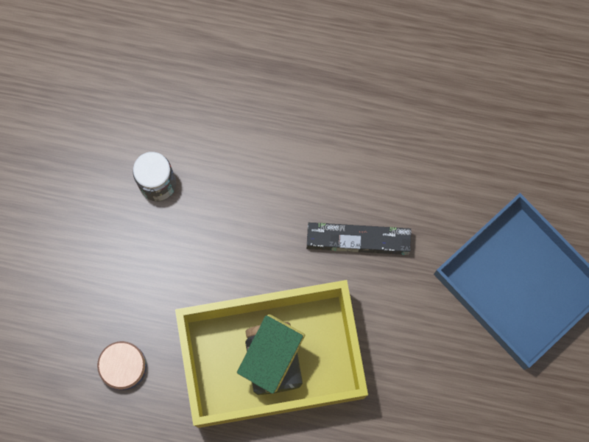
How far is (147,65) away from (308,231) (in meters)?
0.442

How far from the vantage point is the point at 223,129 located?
2.442 metres

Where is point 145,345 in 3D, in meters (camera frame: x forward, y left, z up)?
(2.366, 0.268, -0.223)

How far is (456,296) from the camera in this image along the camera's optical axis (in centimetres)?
236.7

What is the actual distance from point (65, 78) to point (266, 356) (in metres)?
0.664

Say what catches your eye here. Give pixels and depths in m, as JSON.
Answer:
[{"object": "can", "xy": [121, 365], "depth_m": 2.324}, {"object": "bin", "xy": [520, 281], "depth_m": 2.389}]

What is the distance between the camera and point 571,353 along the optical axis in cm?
236.8

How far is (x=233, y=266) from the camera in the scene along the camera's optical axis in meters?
2.394

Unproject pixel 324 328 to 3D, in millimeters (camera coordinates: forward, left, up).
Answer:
(2370, -54, -195)

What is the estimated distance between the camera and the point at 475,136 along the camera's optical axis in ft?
8.014

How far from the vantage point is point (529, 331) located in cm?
237.2

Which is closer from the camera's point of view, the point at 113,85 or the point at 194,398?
the point at 194,398

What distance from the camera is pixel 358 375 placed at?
7.344 ft

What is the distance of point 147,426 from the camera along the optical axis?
92.08 inches

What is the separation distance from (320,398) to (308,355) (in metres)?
0.144

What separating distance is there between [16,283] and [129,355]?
253 mm

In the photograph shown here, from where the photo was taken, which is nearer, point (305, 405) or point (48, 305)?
point (305, 405)
